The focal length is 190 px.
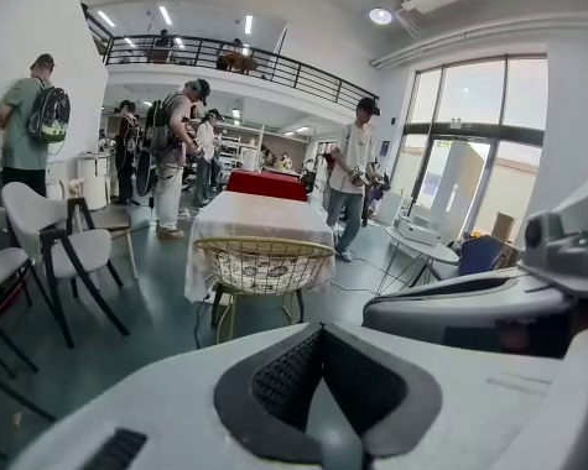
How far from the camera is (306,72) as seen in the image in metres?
3.881

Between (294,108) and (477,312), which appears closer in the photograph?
(477,312)

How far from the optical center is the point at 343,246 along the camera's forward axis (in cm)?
205.2

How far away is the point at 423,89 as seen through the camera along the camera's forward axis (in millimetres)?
3395

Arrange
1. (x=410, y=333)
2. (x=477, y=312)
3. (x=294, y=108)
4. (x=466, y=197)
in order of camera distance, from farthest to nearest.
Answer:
1. (x=294, y=108)
2. (x=466, y=197)
3. (x=410, y=333)
4. (x=477, y=312)

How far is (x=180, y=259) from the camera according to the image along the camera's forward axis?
155.4 cm

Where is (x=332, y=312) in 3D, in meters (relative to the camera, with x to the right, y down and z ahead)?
(0.268, 0.565, 1.278)

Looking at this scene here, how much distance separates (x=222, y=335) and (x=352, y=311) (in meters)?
0.908

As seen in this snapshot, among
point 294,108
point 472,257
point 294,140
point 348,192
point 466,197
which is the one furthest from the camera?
point 294,140

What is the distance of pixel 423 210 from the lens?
8.333 ft

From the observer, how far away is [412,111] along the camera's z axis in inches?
150.62

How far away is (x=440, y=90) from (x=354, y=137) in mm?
3926

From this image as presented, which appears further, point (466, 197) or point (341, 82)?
point (341, 82)

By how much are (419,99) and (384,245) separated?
13.976ft

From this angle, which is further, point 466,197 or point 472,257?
point 466,197

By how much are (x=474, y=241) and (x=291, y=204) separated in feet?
5.203

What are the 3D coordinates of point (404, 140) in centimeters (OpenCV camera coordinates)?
(291.4, -259.9, 417.9)

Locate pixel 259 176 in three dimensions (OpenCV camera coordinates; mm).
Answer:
(-332, -549, 1717)

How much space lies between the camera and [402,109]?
151.24 inches

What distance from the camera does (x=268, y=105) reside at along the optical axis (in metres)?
4.196

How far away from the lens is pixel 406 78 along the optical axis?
353.9cm

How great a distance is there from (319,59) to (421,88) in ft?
9.320

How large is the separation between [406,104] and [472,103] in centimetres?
177.9
